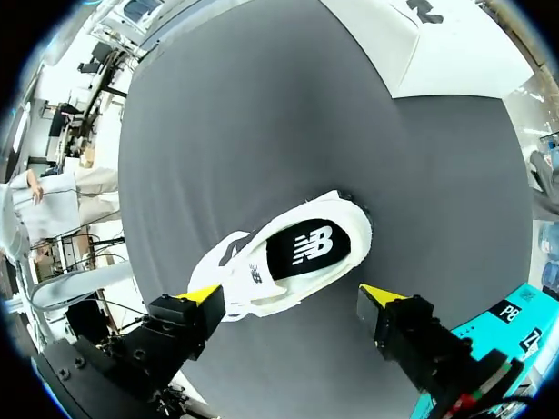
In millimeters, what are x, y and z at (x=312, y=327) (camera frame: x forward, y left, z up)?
(255, -49, -185)

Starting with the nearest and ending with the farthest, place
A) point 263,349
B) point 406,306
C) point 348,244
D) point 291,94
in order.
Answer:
point 406,306
point 348,244
point 291,94
point 263,349

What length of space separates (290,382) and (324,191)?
37.8 cm

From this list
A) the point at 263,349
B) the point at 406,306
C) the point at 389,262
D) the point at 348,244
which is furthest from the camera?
the point at 263,349

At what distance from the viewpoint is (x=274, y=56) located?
26.2 centimetres

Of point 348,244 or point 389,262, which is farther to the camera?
point 389,262

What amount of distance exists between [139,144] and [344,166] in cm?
47.8

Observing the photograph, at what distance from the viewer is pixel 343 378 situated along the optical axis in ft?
0.782

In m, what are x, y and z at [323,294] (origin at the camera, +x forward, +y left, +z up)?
(0.249, -0.061, -0.122)

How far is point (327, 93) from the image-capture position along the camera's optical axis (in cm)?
23.9

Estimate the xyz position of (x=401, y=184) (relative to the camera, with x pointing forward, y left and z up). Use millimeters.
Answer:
(214, -160, 34)

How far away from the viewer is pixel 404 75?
14.9 cm

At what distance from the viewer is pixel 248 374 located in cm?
29.8

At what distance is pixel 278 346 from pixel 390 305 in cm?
29.1

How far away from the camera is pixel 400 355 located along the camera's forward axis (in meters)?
0.046

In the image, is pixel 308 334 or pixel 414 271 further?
pixel 308 334

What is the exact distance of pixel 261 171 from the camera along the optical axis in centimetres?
27.1

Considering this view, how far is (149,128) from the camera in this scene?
36.0 cm

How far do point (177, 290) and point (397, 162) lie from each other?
45.6 centimetres

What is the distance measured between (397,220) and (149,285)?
21.17 inches

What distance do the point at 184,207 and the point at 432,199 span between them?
1.303ft

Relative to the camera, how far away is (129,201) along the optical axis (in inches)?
15.16

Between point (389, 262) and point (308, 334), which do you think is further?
point (308, 334)
